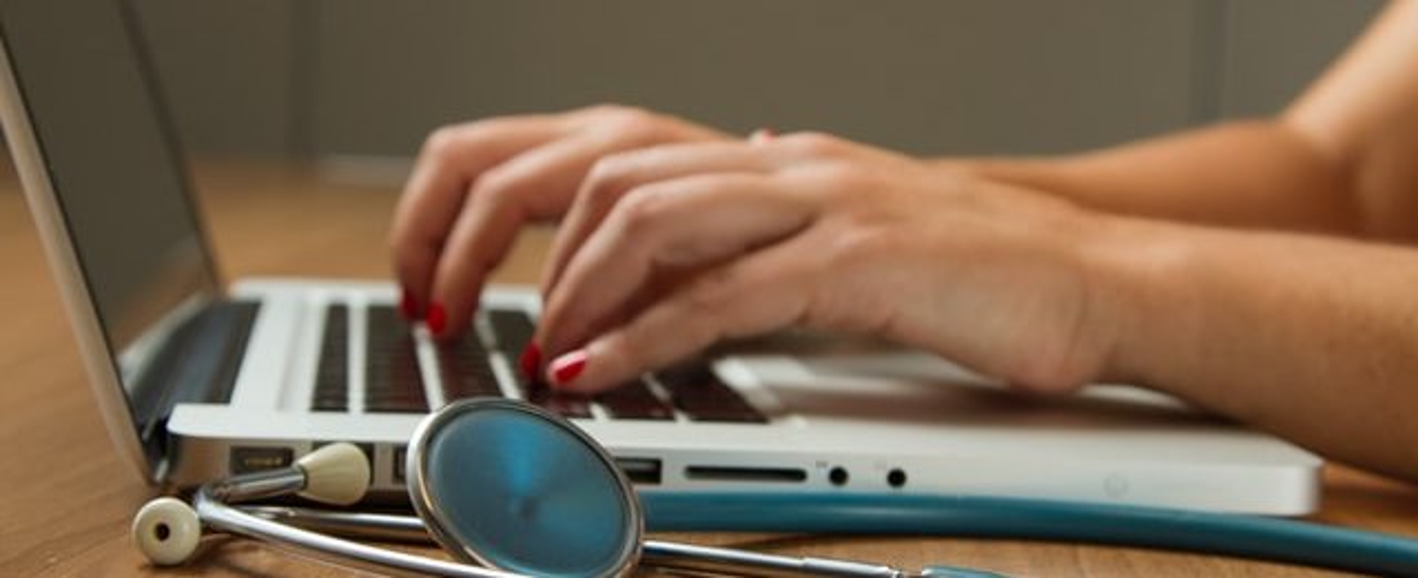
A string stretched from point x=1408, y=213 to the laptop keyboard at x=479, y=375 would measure 45 cm.
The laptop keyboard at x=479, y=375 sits 76 cm from the camera.
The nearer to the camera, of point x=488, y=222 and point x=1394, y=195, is point x=488, y=222.
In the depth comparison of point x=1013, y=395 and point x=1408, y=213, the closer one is point x=1013, y=395.
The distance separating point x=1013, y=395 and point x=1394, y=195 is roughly 37 cm.
